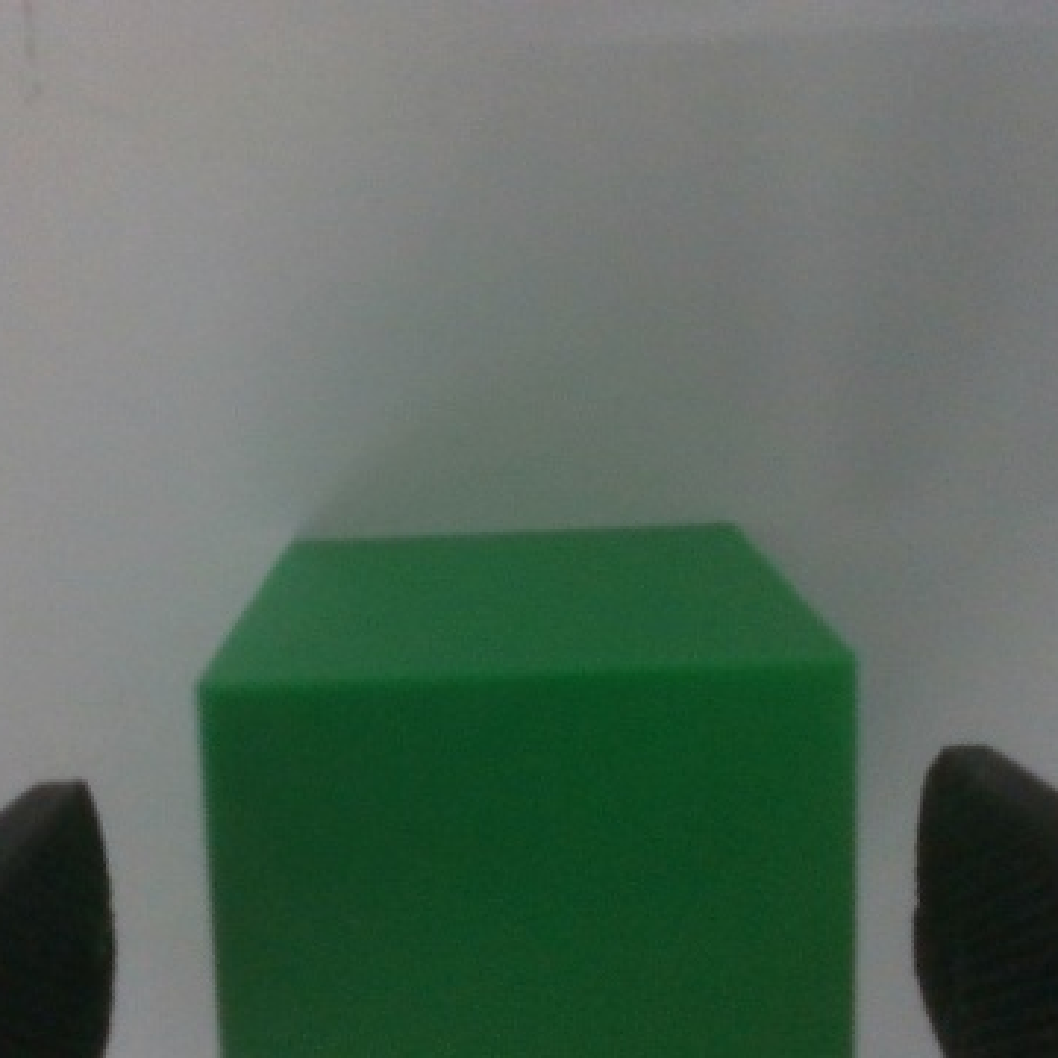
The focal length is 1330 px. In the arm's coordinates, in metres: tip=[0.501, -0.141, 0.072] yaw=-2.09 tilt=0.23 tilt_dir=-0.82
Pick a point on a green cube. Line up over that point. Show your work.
Green cube: at (527, 718)
Spot straight below the gripper: (523, 875)
Error right in the picture ≈ 0.000 m
Error up in the picture ≈ 0.017 m
Picture right, in the arm's axes = (cos(yaw), sin(yaw)) = (cos(-2.09), sin(-2.09)) = (-0.496, -0.868)
Picture up, in the arm's axes = (-sin(yaw), cos(yaw)) = (0.868, -0.496)
Move = error right × picture right + error up × picture up = 0.000 × (-0.496, -0.868) + 0.017 × (0.868, -0.496) = (0.015, -0.008) m
Target = tip + move = (0.501, -0.141) + (0.015, -0.008) = (0.516, -0.149) m
Distance to move = √(0.015² + (-0.008)²) = 0.017 m
Lined up to begin with (within 0.02 m)? 0.017 < 0.02, so yes
